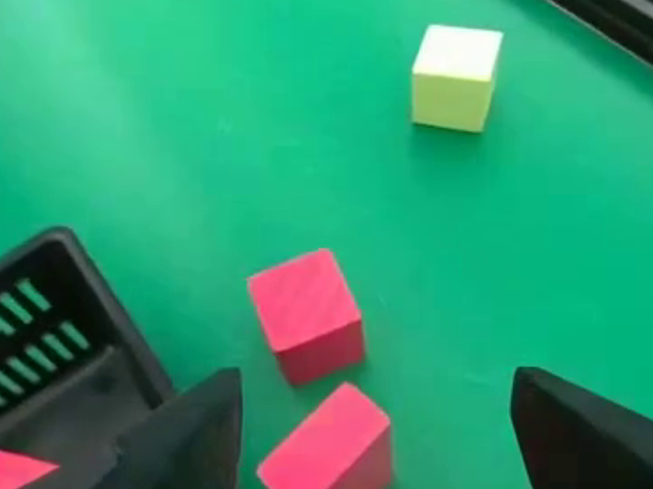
With x counting up from the image's left edge, would assigning the yellow-green cube at column 456, row 62's x to the pink block at column 328, row 473 by mistake give an x that is too large or too small?
too large

To focus on the yellow-green cube at column 456, row 62 instead of the pink block at column 328, row 473, should a photographer set the lens nearer or farther?
farther

After releasing the yellow-green cube at column 456, row 62, which way in the camera image should the wrist move to get to the pink block at column 328, row 473, left or right?
left

